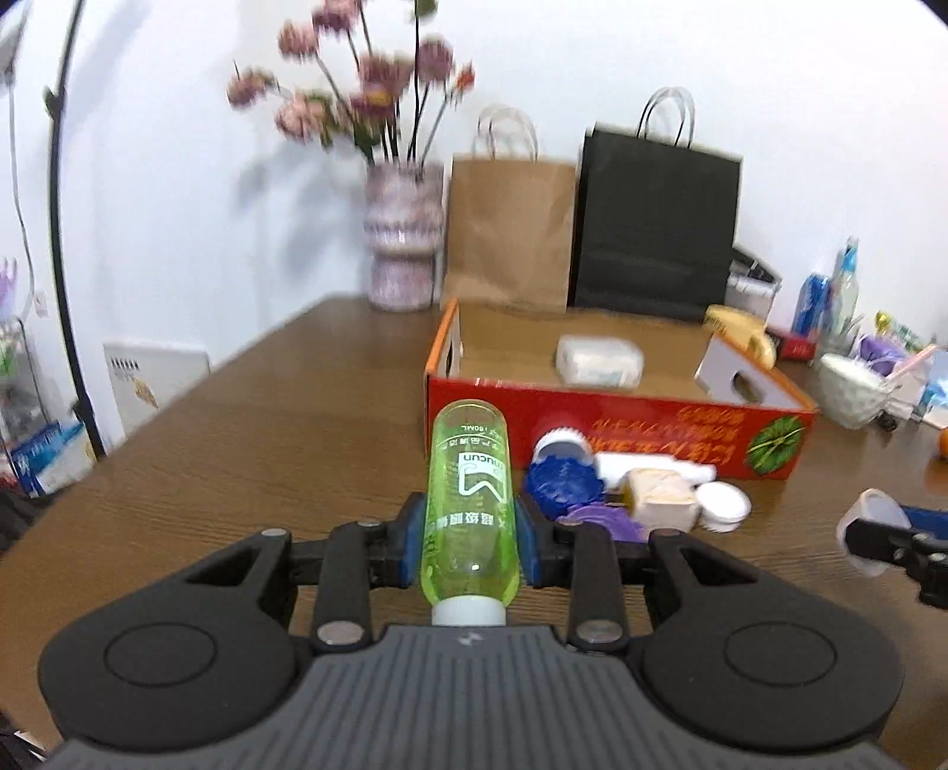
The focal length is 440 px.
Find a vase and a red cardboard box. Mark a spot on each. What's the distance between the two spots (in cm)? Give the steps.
Vase: pixel (403, 196), depth ~ 61.2 cm
Red cardboard box: pixel (696, 410), depth ~ 29.2 cm
Gap in the image plane ~ 40.9 cm
Depth gap = 61.2 - 29.2 = 32.0 cm
Total distance = sqrt(gap in the image plane**2 + depth gap**2) = sqrt(40.9**2 + 32.0**2) = 51.9 cm
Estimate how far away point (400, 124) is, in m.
0.630
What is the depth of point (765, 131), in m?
0.578
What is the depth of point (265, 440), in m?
0.334
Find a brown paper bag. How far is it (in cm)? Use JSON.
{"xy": [508, 250], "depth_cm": 68.1}
